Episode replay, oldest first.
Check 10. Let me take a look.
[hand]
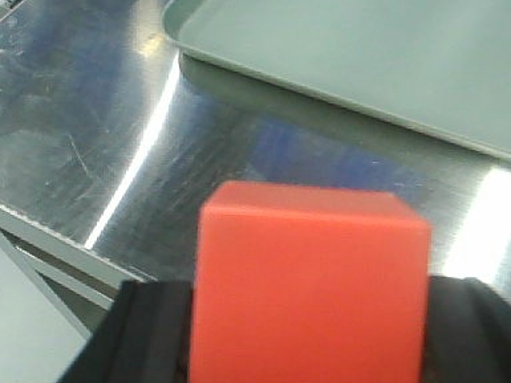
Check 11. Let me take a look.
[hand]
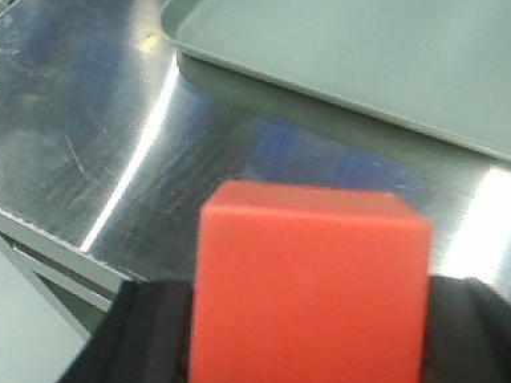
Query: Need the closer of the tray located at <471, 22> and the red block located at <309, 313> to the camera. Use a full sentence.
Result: The nearer to the camera, of the tray located at <471, 22> and the red block located at <309, 313>, is the red block.
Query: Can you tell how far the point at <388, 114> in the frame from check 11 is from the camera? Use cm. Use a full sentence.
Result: In camera coordinates, the point at <388, 114> in the frame from check 11 has a depth of 35.0 centimetres.
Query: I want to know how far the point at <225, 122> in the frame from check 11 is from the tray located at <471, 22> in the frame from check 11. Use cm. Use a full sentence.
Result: The straight-line distance between the point at <225, 122> in the frame from check 11 and the tray located at <471, 22> in the frame from check 11 is 16.0 centimetres.
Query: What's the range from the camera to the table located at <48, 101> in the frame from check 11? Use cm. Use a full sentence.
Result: The table located at <48, 101> in the frame from check 11 has a depth from the camera of 41.9 centimetres.
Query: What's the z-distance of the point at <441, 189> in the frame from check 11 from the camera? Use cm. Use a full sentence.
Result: The camera sees the point at <441, 189> in the frame from check 11 at a depth of 33.1 centimetres.
